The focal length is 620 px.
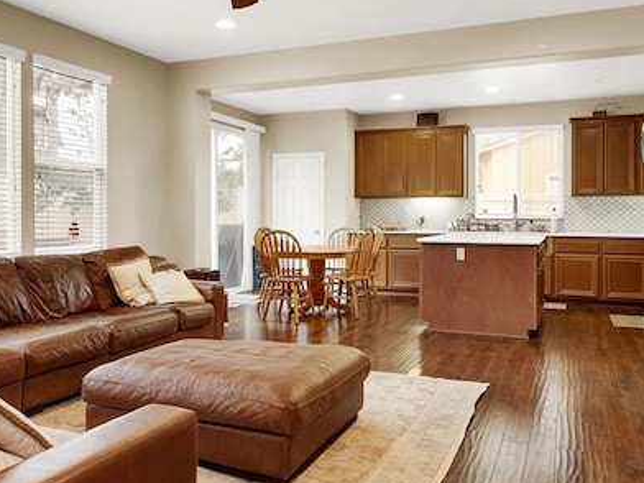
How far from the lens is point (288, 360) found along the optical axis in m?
2.84

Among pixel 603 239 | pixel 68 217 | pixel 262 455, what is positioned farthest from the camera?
pixel 603 239

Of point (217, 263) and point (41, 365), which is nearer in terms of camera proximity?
point (41, 365)

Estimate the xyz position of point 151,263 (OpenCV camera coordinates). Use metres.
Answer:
(-1.43, 0.19, 5.16)

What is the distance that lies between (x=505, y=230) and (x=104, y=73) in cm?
570

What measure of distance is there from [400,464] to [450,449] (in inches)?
13.1

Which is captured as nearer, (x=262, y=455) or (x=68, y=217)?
(x=262, y=455)

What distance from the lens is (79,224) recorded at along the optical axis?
17.4ft

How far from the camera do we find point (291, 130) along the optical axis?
30.6 feet

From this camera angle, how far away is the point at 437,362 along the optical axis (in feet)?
15.5

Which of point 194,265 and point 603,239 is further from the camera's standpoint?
point 603,239

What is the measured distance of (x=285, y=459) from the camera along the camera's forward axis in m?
2.42

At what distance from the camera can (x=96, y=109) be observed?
546 centimetres

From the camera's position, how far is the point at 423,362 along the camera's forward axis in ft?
15.5

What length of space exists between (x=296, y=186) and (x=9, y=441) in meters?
8.11

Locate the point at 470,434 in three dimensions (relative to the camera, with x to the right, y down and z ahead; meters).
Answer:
(0.74, 0.96, 3.14)

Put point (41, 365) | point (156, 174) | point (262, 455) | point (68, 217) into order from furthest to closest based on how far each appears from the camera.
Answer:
point (156, 174), point (68, 217), point (41, 365), point (262, 455)

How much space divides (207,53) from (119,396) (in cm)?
415

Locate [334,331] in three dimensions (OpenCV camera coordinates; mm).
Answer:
(112, 871, 6055)

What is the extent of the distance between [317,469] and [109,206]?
12.3ft

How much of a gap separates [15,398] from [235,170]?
612 cm

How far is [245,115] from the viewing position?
351 inches

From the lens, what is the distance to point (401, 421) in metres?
3.29
